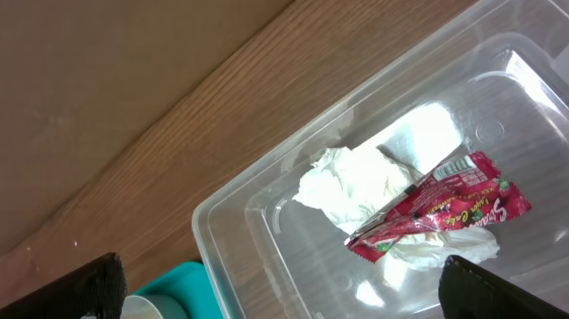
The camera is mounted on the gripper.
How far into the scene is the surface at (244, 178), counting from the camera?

I'd estimate 0.274m.

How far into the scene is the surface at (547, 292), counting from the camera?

I'd estimate 0.257m.

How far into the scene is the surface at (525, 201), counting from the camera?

I'd estimate 0.241m.

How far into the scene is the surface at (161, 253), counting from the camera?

I'd estimate 0.465m.

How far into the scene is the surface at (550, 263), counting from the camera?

I'd estimate 0.256m.

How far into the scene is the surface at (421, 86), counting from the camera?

I'd estimate 0.297m.

